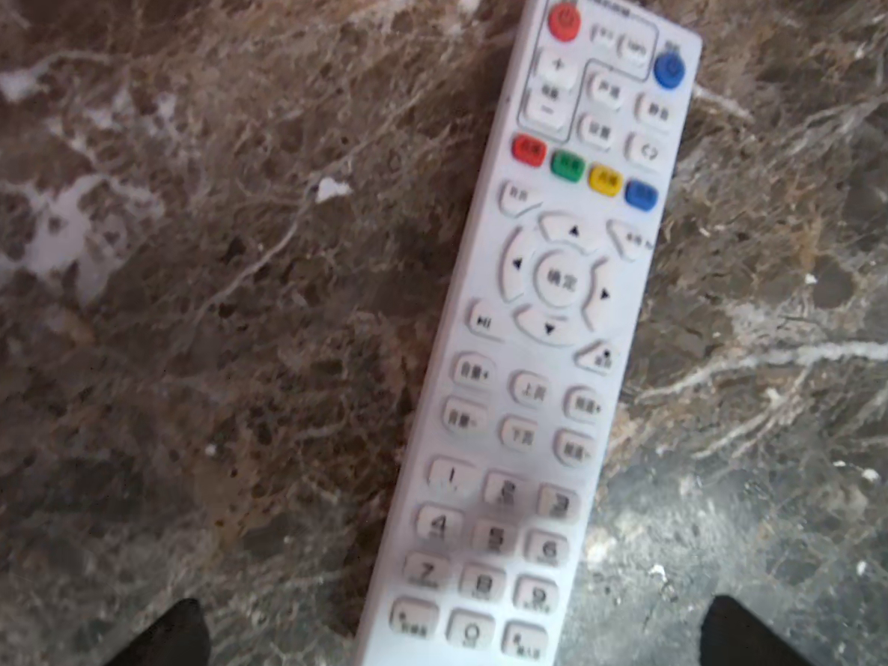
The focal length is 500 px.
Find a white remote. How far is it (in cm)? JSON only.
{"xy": [462, 622], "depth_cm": 12.3}
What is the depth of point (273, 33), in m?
0.130
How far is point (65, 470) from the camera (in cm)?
12.4
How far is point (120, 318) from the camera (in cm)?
12.5
